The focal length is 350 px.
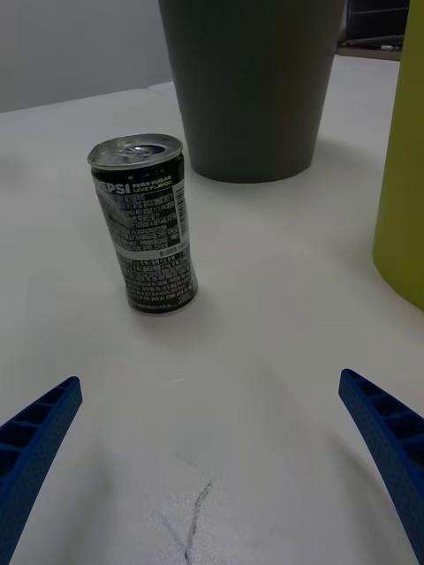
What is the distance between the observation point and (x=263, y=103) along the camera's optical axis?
0.334 metres

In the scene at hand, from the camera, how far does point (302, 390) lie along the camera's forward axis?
0.595ft

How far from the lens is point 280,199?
0.359 m

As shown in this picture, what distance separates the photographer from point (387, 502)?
139 millimetres

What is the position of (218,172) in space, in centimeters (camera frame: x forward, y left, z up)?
(39.6, -1.2, 12.8)

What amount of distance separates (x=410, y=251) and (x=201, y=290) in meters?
0.138

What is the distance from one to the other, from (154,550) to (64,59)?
953mm

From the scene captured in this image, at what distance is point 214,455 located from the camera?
0.156 m

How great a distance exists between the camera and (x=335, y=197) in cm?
35.2

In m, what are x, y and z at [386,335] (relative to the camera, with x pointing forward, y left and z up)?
(0.208, -0.107, -0.030)

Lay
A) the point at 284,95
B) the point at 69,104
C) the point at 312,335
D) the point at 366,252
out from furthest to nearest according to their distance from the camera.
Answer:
the point at 69,104
the point at 284,95
the point at 366,252
the point at 312,335

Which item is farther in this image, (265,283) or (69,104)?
(69,104)

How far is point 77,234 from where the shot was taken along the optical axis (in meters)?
0.319

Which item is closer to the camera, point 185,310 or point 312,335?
point 312,335

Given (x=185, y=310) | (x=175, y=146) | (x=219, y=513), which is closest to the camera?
(x=219, y=513)

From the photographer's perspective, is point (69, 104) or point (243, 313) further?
point (69, 104)

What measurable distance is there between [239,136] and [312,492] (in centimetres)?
32.4

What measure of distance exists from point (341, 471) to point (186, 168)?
1.254ft

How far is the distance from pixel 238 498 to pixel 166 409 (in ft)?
0.175

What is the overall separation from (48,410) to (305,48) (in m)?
0.350

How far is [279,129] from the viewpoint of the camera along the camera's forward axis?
35.4cm

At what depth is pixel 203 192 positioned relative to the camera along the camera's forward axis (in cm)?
38.2

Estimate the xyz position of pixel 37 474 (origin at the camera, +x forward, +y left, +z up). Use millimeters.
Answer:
(100, 50, -55)
